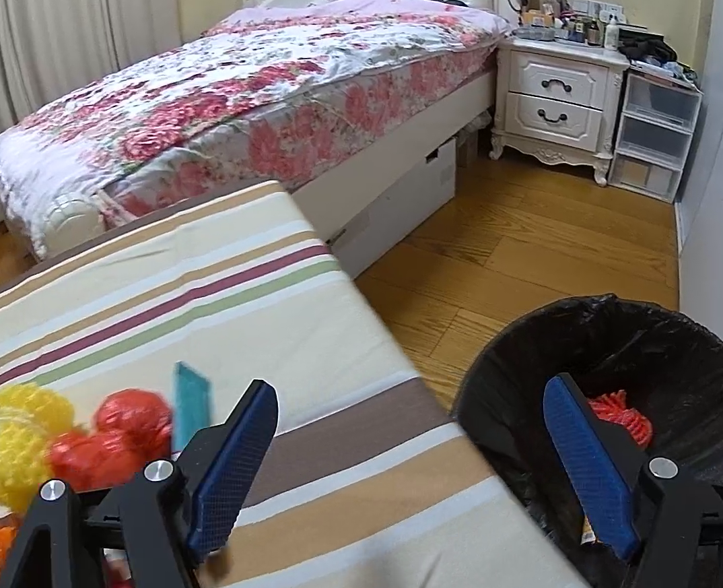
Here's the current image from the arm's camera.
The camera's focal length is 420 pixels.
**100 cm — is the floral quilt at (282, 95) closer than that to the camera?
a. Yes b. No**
a

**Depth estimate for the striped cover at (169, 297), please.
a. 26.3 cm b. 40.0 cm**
a

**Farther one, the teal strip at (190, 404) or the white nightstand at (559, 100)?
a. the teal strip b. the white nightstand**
b

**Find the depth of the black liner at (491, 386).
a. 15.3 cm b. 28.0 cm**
b

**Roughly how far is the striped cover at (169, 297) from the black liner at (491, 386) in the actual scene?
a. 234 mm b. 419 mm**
a

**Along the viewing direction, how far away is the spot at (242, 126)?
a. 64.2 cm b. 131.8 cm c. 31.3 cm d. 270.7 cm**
a

